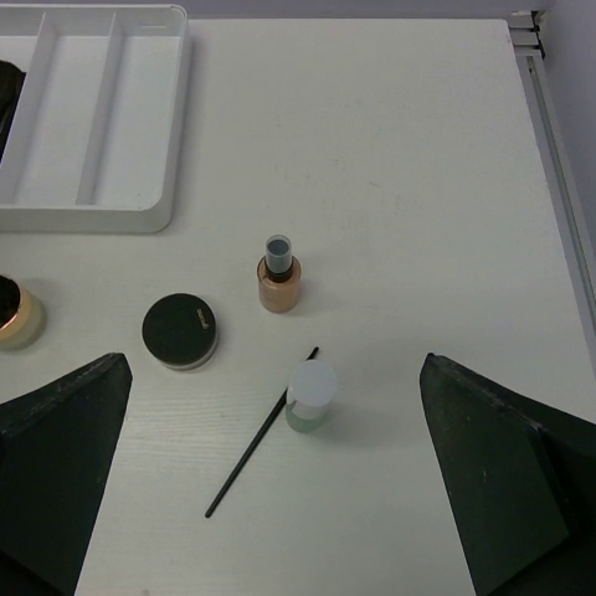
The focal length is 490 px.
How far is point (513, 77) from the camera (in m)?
0.551
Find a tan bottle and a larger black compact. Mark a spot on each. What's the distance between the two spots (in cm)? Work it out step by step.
Tan bottle: pixel (279, 267), depth ≈ 37.3 cm
Larger black compact: pixel (180, 329), depth ≈ 41.2 cm
Offset in the image plane ≈ 9.7 cm
Depth offset = 41.2 - 37.3 = 3.9 cm
Distance = √(offset in the image plane² + depth offset²) = √(9.7² + 3.9²) = 10.5 cm
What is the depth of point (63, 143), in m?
0.512
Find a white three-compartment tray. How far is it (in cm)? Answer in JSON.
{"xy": [92, 149], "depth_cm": 49.6}
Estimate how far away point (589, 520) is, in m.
0.068
